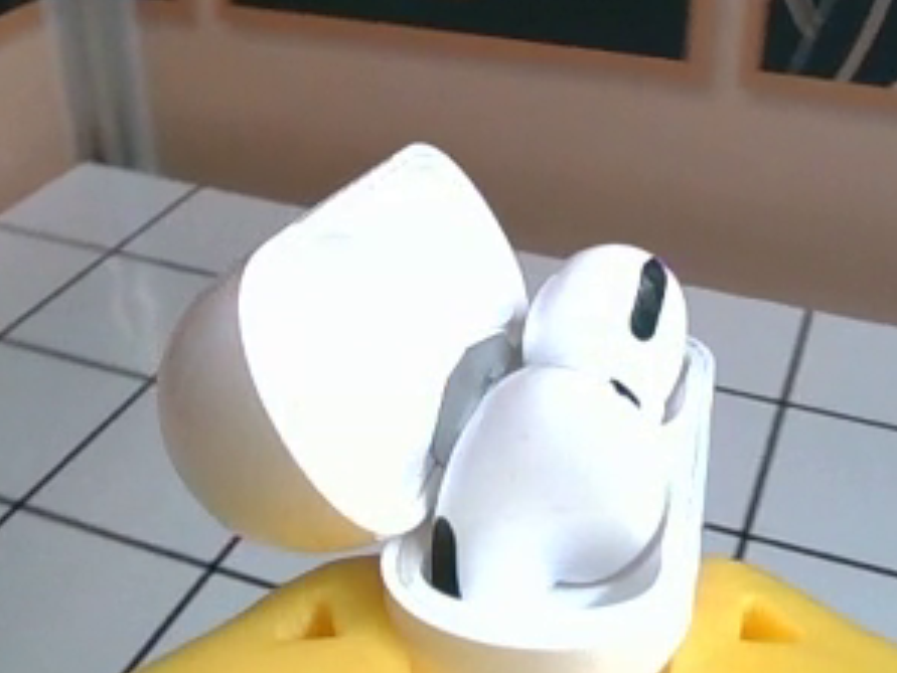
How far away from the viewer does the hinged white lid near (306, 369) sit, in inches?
3.0 inches.

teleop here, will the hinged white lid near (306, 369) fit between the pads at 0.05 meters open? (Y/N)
Y

